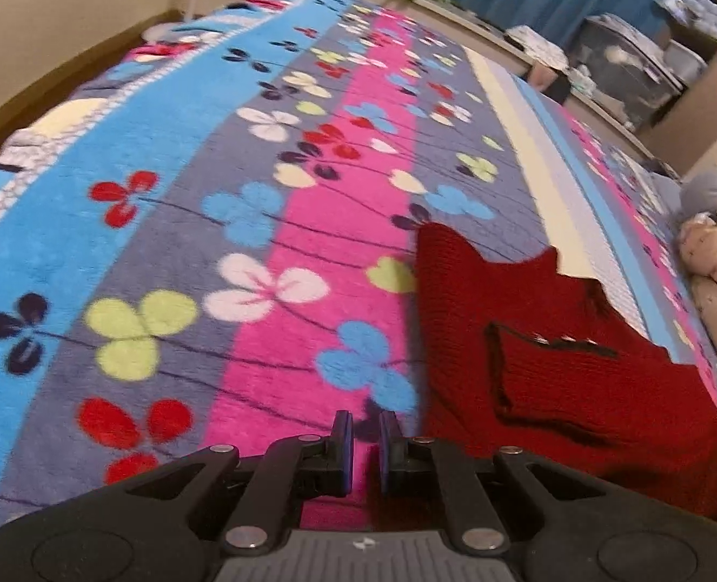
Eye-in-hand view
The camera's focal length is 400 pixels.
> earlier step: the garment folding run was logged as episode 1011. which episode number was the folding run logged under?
it was logged as episode 1011.
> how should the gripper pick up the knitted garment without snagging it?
pinch a thick fold of the fabric gently and lift slowly so the knit doesn't catch or stretch.
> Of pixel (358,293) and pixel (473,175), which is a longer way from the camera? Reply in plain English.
Of pixel (358,293) and pixel (473,175), the camera is farther from pixel (473,175).
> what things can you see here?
there's a floral striped blanket, a red knitted garment, a plush-looking toy, a clear plastic bin, some background clutter and a black gripper.
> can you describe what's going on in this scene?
a black two-fingered gripper is pointed at a bed-like surface covered with a colorful striped, floral blanket. a dark red knitted garment lies on the right side, with a plush-looking toy at the right edge. some clutter and what looks like a clear plastic bin are in the background.
